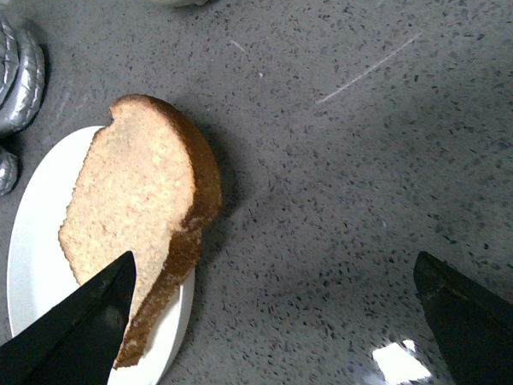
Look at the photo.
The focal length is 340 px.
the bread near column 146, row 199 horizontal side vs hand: left
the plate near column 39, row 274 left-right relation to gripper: left
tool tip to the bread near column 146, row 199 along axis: 66 millimeters
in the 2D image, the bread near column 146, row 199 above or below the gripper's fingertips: above
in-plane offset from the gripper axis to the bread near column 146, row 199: left: 55 millimeters; down: 21 millimeters
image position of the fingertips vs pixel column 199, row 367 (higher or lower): higher
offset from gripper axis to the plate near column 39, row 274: left: 169 millimeters; down: 128 millimeters
